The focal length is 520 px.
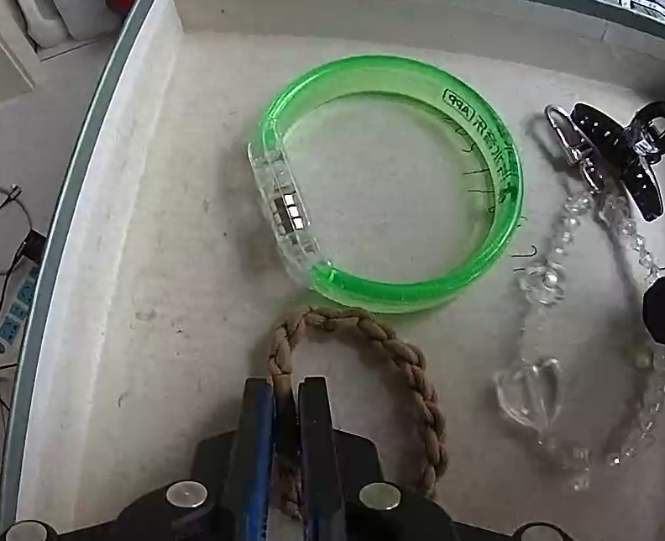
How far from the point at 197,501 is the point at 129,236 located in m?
0.09

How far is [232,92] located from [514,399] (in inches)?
4.97

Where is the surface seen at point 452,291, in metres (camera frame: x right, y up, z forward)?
(0.031, -0.005, 0.132)

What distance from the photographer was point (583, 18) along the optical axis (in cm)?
14.5

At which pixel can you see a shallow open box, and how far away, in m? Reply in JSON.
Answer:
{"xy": [452, 11], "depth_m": 0.152}

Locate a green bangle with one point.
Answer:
(384, 183)

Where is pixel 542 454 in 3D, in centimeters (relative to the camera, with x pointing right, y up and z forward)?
(5.8, -5.0, 12.7)

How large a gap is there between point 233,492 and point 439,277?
0.272ft

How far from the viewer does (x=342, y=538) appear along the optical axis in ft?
0.24

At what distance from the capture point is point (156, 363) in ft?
0.44

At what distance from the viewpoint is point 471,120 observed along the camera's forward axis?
0.15m

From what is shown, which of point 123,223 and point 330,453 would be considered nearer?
point 330,453

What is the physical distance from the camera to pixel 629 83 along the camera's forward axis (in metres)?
0.16

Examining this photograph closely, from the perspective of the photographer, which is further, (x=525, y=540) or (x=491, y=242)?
(x=491, y=242)

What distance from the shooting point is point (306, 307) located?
13.6 centimetres

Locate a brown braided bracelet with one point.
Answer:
[369,330]

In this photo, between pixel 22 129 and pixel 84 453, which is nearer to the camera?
pixel 84 453

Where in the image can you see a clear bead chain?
(527, 397)

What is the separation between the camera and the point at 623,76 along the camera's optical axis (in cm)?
16.0

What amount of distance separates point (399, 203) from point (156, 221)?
0.07 meters

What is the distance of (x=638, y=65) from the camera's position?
0.15m
